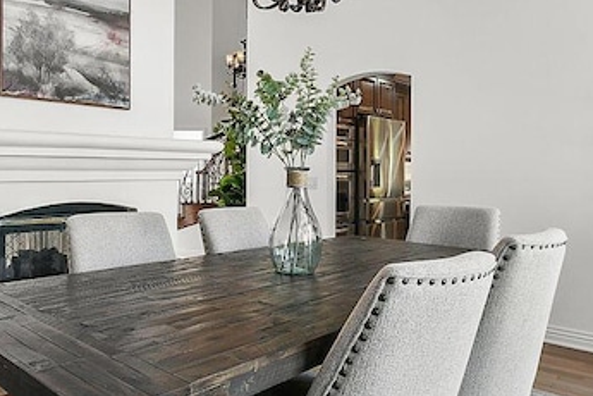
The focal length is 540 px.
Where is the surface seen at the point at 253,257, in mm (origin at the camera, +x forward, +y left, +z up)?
(2345, 196, -256)

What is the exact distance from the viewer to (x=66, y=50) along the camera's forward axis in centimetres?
306

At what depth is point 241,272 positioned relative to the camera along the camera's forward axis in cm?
199

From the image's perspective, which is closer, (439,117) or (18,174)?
(18,174)

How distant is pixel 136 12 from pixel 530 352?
303 cm

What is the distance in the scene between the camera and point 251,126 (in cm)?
190

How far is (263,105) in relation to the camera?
76.5 inches

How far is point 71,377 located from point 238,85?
6.81 metres

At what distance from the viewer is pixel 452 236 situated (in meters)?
3.10

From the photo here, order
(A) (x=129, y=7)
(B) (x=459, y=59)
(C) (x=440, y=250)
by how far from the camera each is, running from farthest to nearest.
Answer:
(B) (x=459, y=59) → (A) (x=129, y=7) → (C) (x=440, y=250)

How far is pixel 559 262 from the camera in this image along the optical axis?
5.76 feet

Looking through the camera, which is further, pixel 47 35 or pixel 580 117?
pixel 580 117

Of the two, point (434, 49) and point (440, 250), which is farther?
point (434, 49)

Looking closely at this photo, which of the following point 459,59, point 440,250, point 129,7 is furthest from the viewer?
point 459,59

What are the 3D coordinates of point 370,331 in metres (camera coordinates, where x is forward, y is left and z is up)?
(1.05, -0.13, -0.25)

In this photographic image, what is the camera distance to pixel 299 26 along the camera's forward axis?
16.5ft

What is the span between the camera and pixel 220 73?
7783 millimetres

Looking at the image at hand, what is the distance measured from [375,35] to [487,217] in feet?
7.01

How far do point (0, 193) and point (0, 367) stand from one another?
2.08 meters

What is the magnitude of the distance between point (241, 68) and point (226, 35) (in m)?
1.16

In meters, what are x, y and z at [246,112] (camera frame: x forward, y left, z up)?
(1.91, 0.18, 0.30)

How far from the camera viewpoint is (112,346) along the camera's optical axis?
3.63 ft

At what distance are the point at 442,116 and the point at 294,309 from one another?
3.08 meters
